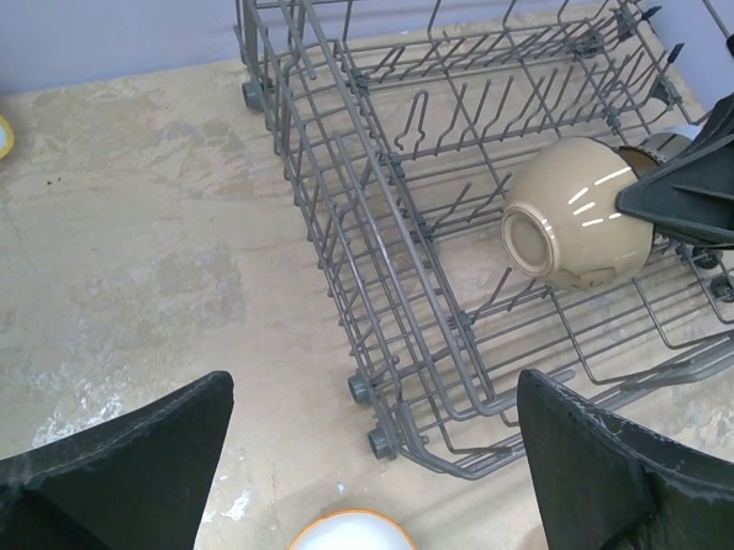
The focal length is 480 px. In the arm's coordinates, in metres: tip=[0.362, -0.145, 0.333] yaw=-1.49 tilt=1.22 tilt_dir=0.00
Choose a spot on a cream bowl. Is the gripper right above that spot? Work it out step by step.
Cream bowl: at (569, 239)
Spot straight below the gripper: (313, 452)
Offset right in the image ≈ 0.141 m
Offset up in the image ≈ 0.117 m
Image right, in the arm's axes = (cos(yaw), sin(yaw)) = (cos(-1.49), sin(-1.49)) = (0.081, -0.997)
Image up, in the arm's axes = (-sin(yaw), cos(yaw)) = (0.997, 0.081)
Move = offset right × image right + offset up × image up = 0.141 × (0.081, -0.997) + 0.117 × (0.997, 0.081) = (0.128, -0.131) m
Goal = tip + move = (0.362, -0.145) + (0.128, -0.131) = (0.490, -0.276) m
Distance to move = √(0.128² + (-0.131)²) = 0.183 m
Lined up (within 0.02 m)? 0.183 ≥ 0.02, so no
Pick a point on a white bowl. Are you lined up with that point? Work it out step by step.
White bowl: at (354, 549)
Spot straight below the gripper: (313, 452)
Offset right in the image ≈ 0.038 m
Offset up in the image ≈ -0.078 m
Image right, in the arm's axes = (cos(yaw), sin(yaw)) = (cos(-1.49), sin(-1.49)) = (0.081, -0.997)
Image up, in the arm's axes = (-sin(yaw), cos(yaw)) = (0.997, 0.081)
Move = offset right × image right + offset up × image up = 0.038 × (0.081, -0.997) + (-0.078) × (0.997, 0.081) = (-0.075, -0.044) m
Goal = tip + move = (0.362, -0.145) + (-0.075, -0.044) = (0.287, -0.189) m
Distance to move = √((-0.075)² + (-0.044)²) = 0.087 m
Lined up (within 0.02 m)? 0.087 ≥ 0.02, so no
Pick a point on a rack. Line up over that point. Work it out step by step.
Rack: at (404, 132)
Spot straight below the gripper: (313, 452)
Offset right in the image ≈ 0.076 m
Offset up in the image ≈ 0.345 m
Image right, in the arm's axes = (cos(yaw), sin(yaw)) = (cos(-1.49), sin(-1.49)) = (0.081, -0.997)
Image up, in the arm's axes = (-sin(yaw), cos(yaw)) = (0.997, 0.081)
Move = offset right × image right + offset up × image up = 0.076 × (0.081, -0.997) + 0.345 × (0.997, 0.081) = (0.350, -0.048) m
Goal = tip + move = (0.362, -0.145) + (0.350, -0.048) = (0.712, -0.193) m
Distance to move = √(0.350² + (-0.048)²) = 0.353 m
Lined up to begin with (within 0.02 m)? 0.353 ≥ 0.02, so no
